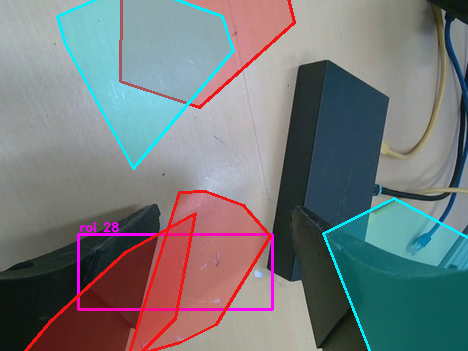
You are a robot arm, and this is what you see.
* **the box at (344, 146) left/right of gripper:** Right.
